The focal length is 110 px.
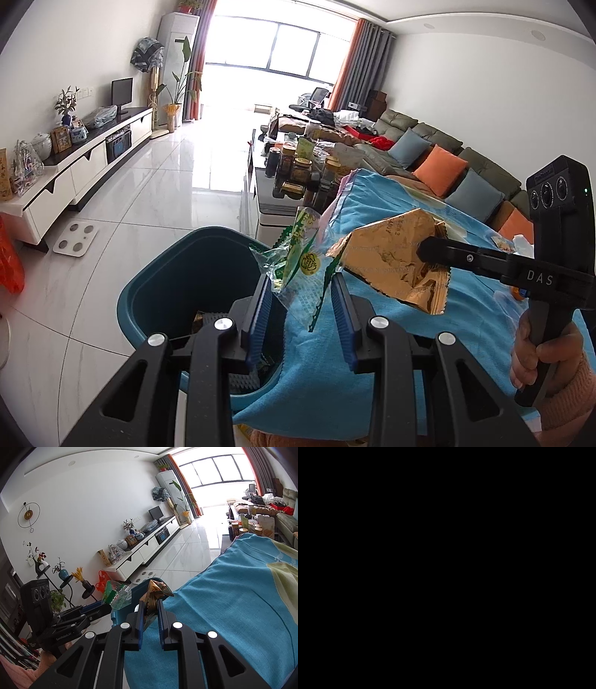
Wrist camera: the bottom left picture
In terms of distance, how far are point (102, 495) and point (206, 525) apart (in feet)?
7.562

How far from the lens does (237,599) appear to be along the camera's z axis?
0.136 m

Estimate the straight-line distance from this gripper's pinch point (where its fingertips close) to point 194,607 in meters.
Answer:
0.080

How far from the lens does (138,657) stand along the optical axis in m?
0.136

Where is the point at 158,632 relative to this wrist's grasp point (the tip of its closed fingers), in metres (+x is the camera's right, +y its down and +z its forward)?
(0.012, 0.049, 0.028)

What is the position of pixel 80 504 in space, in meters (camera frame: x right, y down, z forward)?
(-1.106, -1.131, 1.297)

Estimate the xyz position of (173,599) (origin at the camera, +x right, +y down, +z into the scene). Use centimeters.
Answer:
(4.2, 4.2, 19.9)

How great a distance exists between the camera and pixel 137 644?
0.065 meters

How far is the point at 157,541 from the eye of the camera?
6.730 ft

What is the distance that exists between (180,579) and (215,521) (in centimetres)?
210.9

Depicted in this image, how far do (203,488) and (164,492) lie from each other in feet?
7.194

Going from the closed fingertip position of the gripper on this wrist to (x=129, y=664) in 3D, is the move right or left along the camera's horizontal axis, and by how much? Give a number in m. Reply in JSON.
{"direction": "left", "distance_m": 0.031}

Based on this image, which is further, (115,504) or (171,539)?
(171,539)

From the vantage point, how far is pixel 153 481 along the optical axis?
2.353 m

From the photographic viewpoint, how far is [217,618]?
0.133m

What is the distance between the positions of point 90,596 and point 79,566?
478 millimetres

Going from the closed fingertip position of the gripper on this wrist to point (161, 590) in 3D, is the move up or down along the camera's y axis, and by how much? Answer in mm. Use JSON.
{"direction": "up", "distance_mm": 22}

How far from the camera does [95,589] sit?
158.0 centimetres

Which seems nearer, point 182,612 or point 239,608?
point 239,608

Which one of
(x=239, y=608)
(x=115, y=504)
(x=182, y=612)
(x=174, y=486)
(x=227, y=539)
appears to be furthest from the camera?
(x=174, y=486)

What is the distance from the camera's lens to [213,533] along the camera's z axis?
6.033 ft

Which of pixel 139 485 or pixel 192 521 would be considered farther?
pixel 192 521

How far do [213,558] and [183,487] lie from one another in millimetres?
2554

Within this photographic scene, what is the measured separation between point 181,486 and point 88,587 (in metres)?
3.359

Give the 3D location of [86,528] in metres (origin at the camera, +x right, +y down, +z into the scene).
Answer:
(-0.965, -0.724, 1.449)

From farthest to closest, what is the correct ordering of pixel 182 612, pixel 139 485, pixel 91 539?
pixel 139 485 > pixel 91 539 > pixel 182 612

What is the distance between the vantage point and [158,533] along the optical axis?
6.697 ft
